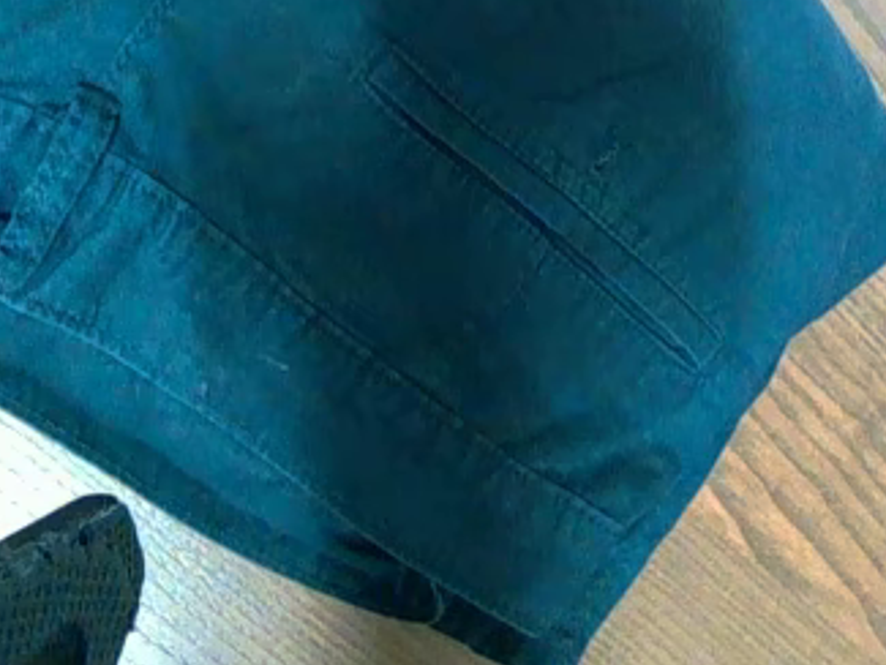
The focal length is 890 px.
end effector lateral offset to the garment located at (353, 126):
2.1 inches to the left
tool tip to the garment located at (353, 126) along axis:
5.9 inches
